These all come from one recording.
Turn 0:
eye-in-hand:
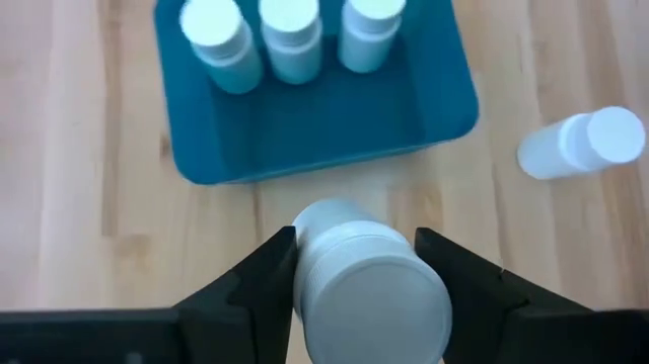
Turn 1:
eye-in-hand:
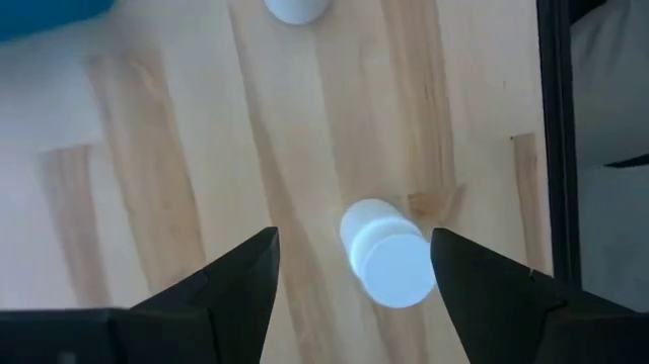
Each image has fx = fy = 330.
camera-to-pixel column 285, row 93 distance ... 0.212m
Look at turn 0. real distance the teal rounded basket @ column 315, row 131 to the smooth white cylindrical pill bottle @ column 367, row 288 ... 0.202m
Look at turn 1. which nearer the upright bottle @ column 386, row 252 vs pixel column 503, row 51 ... the upright bottle @ column 386, row 252
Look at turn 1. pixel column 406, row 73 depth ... 0.219m
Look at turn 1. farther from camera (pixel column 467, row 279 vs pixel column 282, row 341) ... pixel column 282, row 341
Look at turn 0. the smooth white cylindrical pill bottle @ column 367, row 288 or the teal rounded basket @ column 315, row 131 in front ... the smooth white cylindrical pill bottle
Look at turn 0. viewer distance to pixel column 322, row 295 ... 0.085m
